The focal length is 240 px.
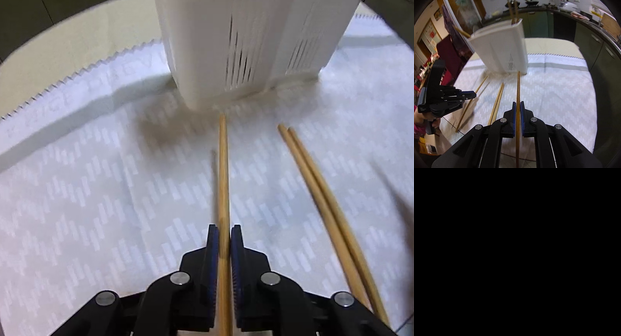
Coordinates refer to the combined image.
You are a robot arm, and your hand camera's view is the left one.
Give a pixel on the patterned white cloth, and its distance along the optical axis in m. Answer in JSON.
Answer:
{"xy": [71, 191], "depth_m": 0.164}

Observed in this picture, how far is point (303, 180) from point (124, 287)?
148 millimetres

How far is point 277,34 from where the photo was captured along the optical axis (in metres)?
0.13

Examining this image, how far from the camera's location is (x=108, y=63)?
214 millimetres

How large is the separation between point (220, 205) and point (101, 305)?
8.7 cm

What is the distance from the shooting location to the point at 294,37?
0.14 metres

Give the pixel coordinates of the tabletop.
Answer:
[9, 83]

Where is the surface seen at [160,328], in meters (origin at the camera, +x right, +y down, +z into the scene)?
(-0.014, 0.045, 0.055)

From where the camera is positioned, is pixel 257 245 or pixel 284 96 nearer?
pixel 257 245

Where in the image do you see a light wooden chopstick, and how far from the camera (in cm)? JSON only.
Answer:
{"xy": [223, 184], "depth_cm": 13.9}

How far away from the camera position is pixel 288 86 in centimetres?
19.4

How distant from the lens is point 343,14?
0.12 m

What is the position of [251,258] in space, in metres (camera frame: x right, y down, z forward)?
(0.018, 0.037, 0.091)

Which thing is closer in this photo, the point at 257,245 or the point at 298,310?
the point at 298,310

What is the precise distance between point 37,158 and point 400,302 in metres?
0.34

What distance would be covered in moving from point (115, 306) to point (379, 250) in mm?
181

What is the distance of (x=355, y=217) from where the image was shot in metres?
0.15

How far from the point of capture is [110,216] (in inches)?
6.17

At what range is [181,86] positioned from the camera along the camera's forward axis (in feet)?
0.53

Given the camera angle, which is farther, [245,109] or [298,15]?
[245,109]
